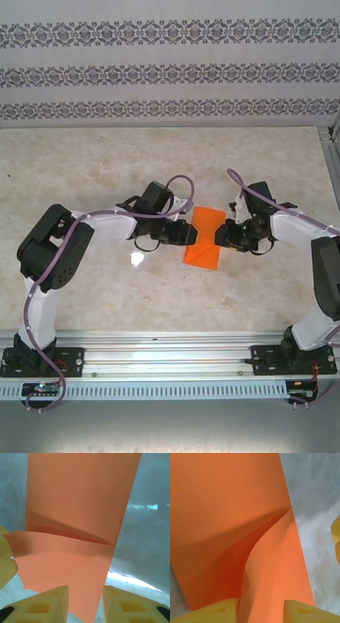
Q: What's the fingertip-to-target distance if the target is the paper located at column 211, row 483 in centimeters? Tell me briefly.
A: Something like 6.8 centimetres.
